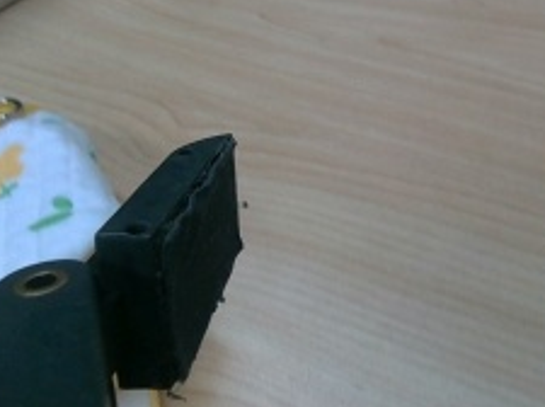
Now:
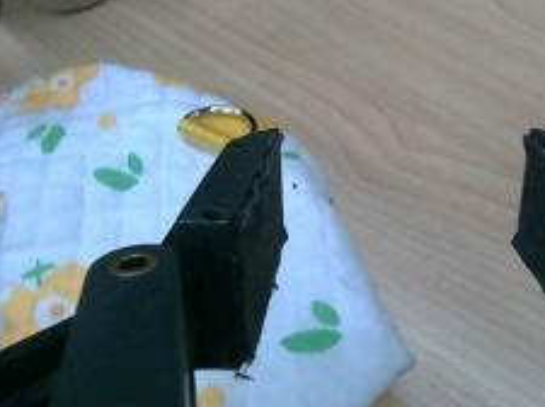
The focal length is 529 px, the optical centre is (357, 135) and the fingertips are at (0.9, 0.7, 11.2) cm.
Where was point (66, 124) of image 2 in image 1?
out of view
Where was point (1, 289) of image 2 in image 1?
out of view
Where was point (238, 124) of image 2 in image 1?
[5, 108]
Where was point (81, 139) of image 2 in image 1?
out of view
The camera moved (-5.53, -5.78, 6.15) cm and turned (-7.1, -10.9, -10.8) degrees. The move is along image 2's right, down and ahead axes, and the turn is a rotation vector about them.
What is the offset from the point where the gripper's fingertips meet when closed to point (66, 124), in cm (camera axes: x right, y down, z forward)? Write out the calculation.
Match in image 1: out of view, so can't triangulate
Estimated depth: about 17.4 cm
Right of the camera = (x - centre x) * depth / focal length = (66 - 357) * 17.4 / 529 = -9.6 cm
Down from the camera = (y - centre y) * depth / focal length = (124 - 135) * 17.4 / 529 = -0.4 cm
From the fingertips = (right, down, depth) - fingertips = (-9.6, -0.4, 17.4) - (0.9, 0.7, 11.2) = (-10.5, -1.1, 6.2) cm
Between the fingers? no
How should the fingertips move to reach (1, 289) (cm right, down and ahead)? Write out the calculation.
Match in image 1: out of view, so can't triangulate
Estimated depth: about 13.3 cm
Right of the camera: about -9.1 cm
Down from the camera: about 3.9 cm
From the fingertips = (right, down, depth) - fingertips = (-9.1, 3.9, 13.3) - (0.9, 0.7, 11.2) = (-10.0, 3.2, 2.1) cm
Between the fingers? no
